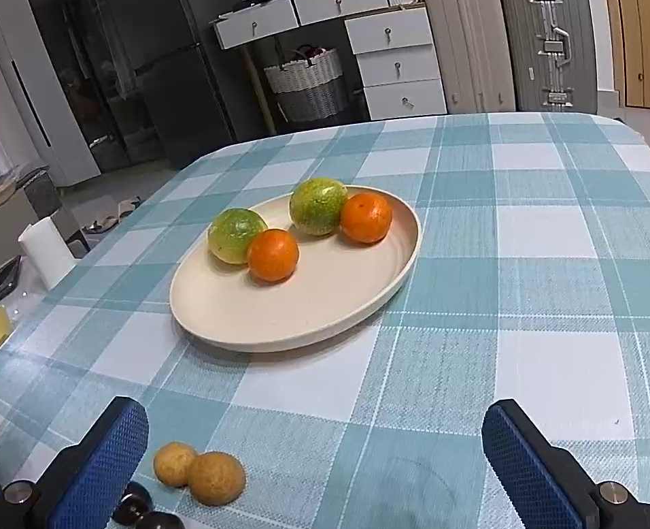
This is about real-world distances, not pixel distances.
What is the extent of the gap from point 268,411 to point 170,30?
2.100m

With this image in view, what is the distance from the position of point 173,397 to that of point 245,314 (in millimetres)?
82

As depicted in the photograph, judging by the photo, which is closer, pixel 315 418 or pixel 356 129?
pixel 315 418

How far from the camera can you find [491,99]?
4.953ft

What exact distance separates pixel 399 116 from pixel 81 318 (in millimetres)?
1626

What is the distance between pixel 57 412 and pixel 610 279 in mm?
421

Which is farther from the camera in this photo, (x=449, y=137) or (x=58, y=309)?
(x=449, y=137)

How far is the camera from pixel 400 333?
0.253m

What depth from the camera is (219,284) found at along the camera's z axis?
0.343 meters

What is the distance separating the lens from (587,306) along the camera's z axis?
0.738 ft

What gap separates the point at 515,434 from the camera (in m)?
0.091

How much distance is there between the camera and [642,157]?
351 mm

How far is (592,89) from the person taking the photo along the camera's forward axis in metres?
1.282

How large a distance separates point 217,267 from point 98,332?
0.422 feet

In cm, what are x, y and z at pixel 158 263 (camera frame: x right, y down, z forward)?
(-17.4, -0.2, 41.5)

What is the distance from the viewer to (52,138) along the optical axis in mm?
2594

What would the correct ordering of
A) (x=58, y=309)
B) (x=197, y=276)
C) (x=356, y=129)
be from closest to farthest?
(x=197, y=276) → (x=58, y=309) → (x=356, y=129)

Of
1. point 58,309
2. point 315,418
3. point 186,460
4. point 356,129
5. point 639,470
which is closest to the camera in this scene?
point 639,470

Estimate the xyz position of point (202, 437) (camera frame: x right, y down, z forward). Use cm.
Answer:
(-7.2, 10.1, 22.2)

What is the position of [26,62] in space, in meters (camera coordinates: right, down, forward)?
(-2.155, -1.519, 2.206)

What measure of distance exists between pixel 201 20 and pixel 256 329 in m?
1.997

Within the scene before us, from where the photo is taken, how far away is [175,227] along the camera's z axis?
48.3cm

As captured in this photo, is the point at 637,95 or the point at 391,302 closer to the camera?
the point at 391,302
